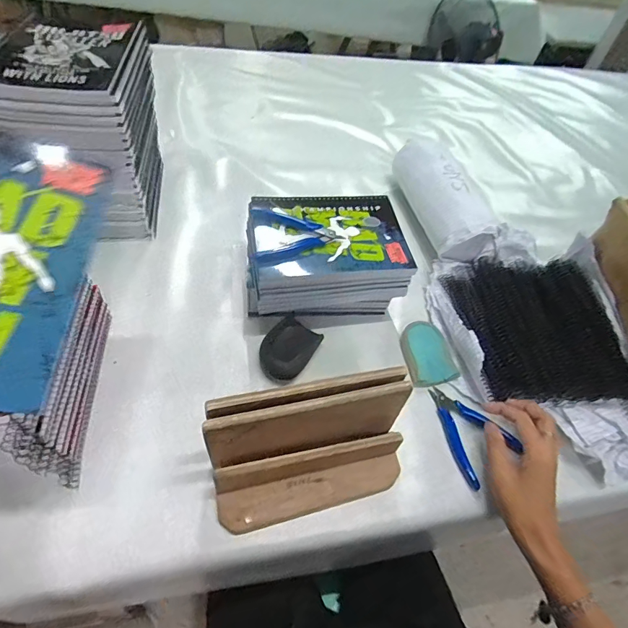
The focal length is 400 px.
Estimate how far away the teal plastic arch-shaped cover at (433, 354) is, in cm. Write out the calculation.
Opposite edges: (415, 321), (438, 385)
Physical size ≈ 9.3 cm
Size in pixels = √((438 − 415)² + (385 − 321)²) = 68 px
Distance = focal length × physical size / size in pixels = 400 × 9.3 / 68 = 54.7 cm
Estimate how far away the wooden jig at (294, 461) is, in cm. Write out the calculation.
Opposite edges: (201, 429), (412, 392)
Physical size ≈ 21.9 cm
Size in pixels = √((412 − 201)² + (429 − 392)²) = 214 px
Distance = focal length × physical size / size in pixels = 400 × 21.9 / 214 = 40.9 cm
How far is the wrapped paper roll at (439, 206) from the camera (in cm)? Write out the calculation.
Opposite edges: (400, 149), (471, 254)
Physical size ≈ 22.7 cm
Size in pixels = √((471 − 400)² + (254 − 149)²) = 127 px
Distance = focal length × physical size / size in pixels = 400 × 22.7 / 127 = 71.5 cm
